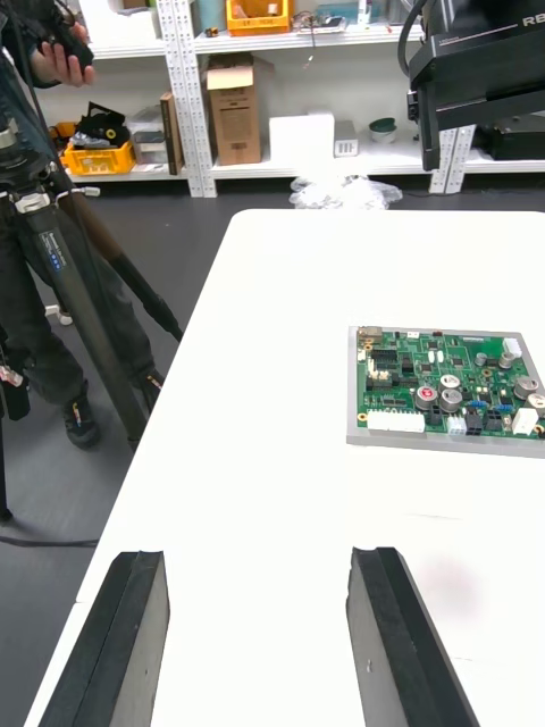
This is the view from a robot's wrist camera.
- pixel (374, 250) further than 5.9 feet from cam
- nope
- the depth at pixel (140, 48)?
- 7.4 feet
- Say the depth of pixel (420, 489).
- 1.7 feet
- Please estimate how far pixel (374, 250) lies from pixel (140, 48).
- 7.0 feet
